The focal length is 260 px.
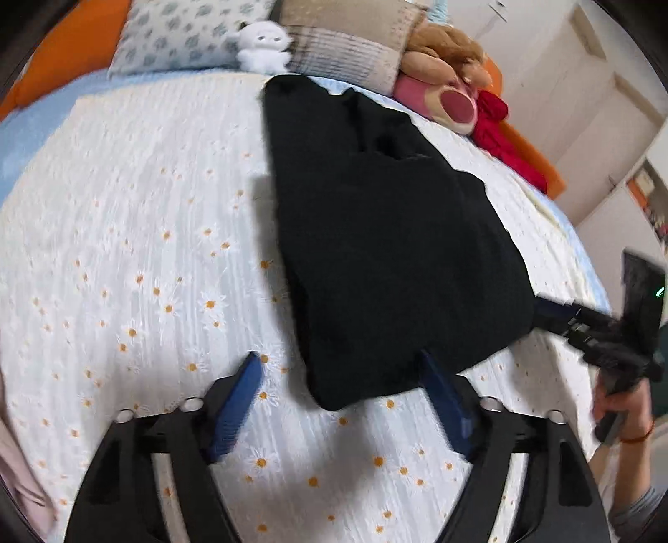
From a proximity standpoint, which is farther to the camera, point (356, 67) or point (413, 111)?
point (413, 111)

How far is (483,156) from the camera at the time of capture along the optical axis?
59.8 cm

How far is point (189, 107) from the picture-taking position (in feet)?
0.876

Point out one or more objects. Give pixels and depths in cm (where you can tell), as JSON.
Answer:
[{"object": "black garment", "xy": [388, 251]}, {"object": "daisy bedspread", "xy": [146, 251], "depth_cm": 15.3}]

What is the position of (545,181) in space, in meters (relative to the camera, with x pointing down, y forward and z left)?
(-0.426, 0.716, -0.845)

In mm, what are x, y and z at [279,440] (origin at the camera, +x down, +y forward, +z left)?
(87, 124, 32)

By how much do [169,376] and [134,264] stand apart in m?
0.086

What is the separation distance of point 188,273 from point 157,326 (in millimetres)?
42

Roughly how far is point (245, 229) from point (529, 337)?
32.6 cm

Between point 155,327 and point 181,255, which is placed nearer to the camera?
point 155,327

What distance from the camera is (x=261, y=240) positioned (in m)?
0.184

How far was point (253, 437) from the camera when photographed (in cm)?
12.1

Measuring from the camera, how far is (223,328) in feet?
0.477

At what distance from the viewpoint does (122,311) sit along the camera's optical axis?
0.125m

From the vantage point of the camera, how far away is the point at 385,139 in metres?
0.251

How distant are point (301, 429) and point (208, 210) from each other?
0.560 feet

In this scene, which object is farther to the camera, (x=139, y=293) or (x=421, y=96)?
(x=421, y=96)

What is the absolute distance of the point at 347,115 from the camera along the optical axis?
0.291 metres
